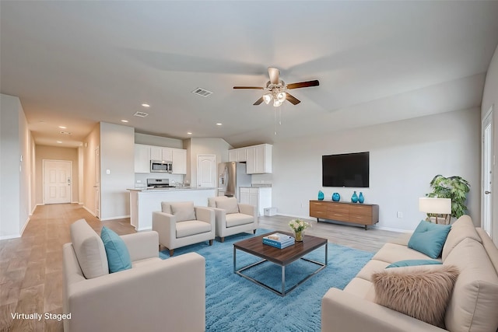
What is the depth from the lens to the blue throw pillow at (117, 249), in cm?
153.9
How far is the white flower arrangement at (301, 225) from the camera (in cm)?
282.0
